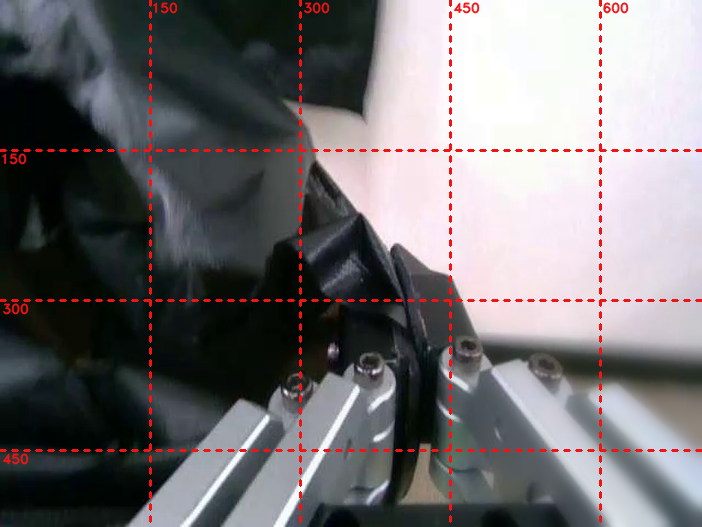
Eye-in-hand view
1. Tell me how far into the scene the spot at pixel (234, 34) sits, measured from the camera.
about 0.330 meters
